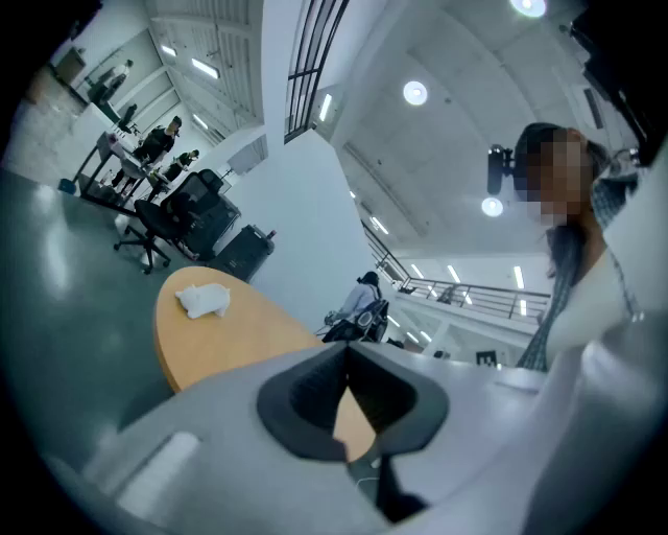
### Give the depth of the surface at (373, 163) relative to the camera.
About 4.95m.

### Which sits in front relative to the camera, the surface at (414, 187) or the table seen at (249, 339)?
The table seen at (249, 339).

